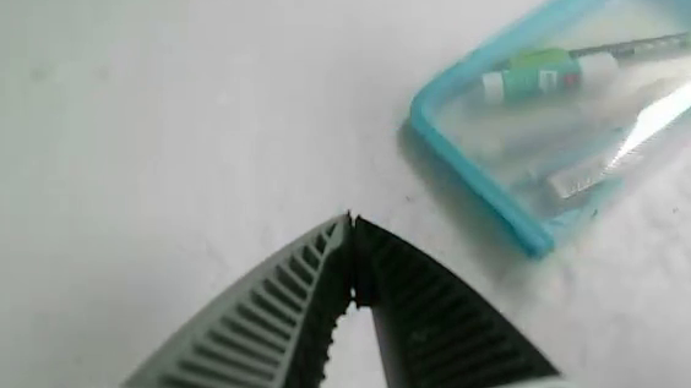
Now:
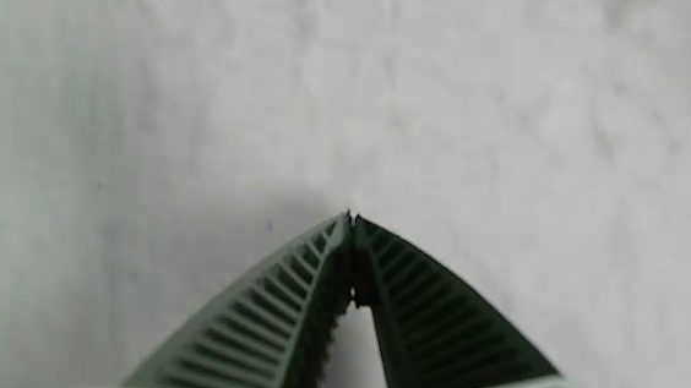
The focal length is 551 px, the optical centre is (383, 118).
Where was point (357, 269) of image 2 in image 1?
on the gripper
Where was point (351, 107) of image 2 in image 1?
[377, 361]
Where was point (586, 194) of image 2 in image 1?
out of view
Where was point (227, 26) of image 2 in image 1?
hidden
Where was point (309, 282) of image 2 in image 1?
on the gripper
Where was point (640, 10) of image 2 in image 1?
[525, 315]
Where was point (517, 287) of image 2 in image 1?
out of view
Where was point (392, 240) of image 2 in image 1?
on the gripper
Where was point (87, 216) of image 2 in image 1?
out of view
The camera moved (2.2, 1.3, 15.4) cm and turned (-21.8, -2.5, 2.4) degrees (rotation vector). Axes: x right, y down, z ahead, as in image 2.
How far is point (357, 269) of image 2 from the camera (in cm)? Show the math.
Match in image 1: it moves with the camera, so can't triangulate
Estimated depth ≈ 12.0 cm
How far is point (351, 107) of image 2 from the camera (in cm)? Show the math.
Match in image 1: (377, 361)
Lens distortion: small
Without the rotation = (377, 361) rotated by (21.8, 2.5, -2.4) degrees = (406, 137)
Parallax in x = 406 - 351 = 55 px
Pixels from centre = 406 - 383 = 23 px
Depth = (focal length · move right - pixels from centre · move ahead) / parallax = (551 · 2.2 - 23 · 15.4) / 55 = (1212.2 - 354.2) / 55 = 858 / 55 = 15.6 cm
